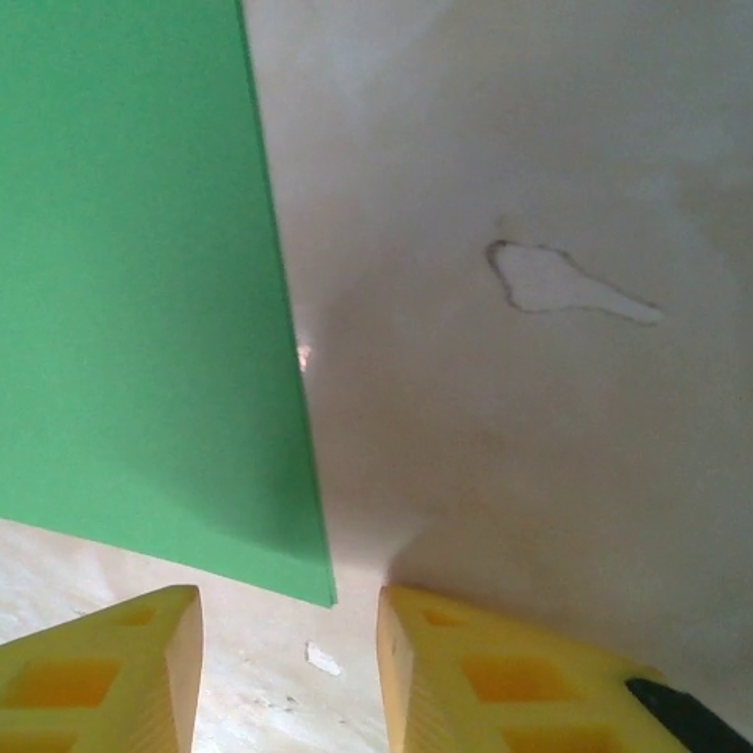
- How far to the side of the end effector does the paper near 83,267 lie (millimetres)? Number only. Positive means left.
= 31
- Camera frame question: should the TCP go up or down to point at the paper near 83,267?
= up
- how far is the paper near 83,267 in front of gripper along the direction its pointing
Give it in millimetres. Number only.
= 21
